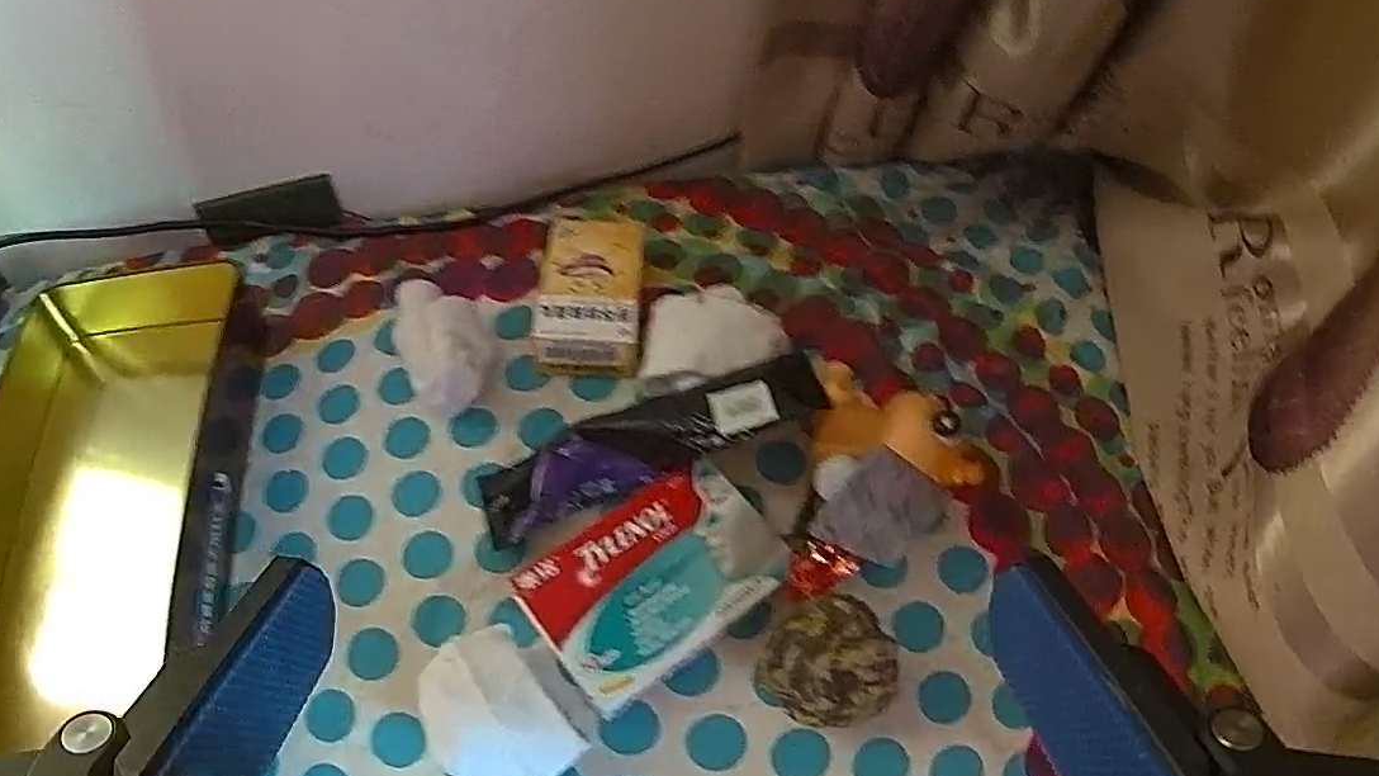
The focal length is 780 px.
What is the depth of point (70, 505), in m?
0.325
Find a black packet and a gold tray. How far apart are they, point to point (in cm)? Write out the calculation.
Black packet: at (603, 458), depth ≈ 33.4 cm
Gold tray: at (62, 554), depth ≈ 30.6 cm
Gap across the image ≈ 29.4 cm
Depth gap = 33.4 - 30.6 = 2.8 cm
Distance = √(gap across the image² + depth gap²) = √(29.4² + 2.8²) = 29.5 cm
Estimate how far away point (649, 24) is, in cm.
41.6
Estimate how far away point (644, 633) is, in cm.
29.0
